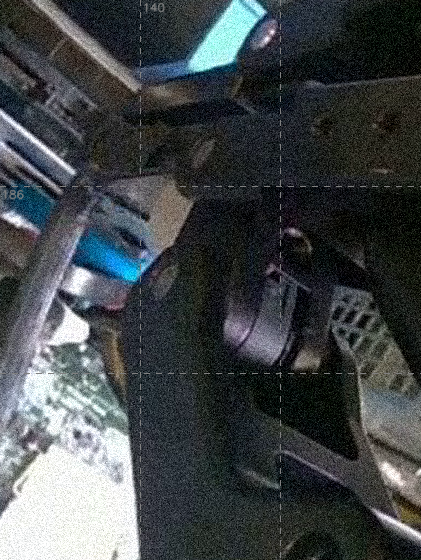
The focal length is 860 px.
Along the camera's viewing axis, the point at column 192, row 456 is 9.1 cm out.
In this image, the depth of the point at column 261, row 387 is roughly 10.7 cm.
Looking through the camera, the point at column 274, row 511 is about 7.8 cm away.
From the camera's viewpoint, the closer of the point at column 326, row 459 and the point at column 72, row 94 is the point at column 326, row 459.
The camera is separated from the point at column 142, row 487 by 9.6 cm.
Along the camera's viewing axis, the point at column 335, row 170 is 8.6 cm out.
